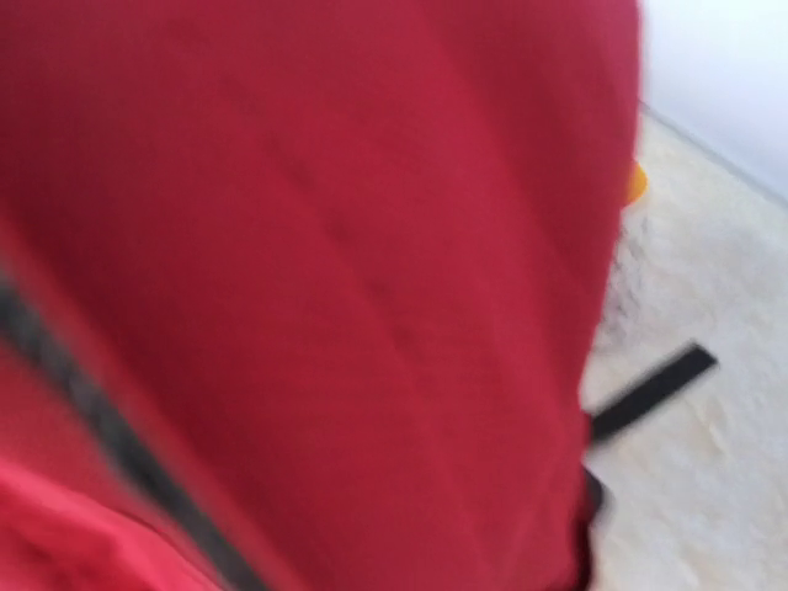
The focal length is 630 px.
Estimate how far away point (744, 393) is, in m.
0.400
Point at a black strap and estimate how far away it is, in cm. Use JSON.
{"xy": [651, 393], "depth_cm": 41.7}
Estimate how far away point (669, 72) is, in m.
0.615
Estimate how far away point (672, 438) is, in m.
0.389
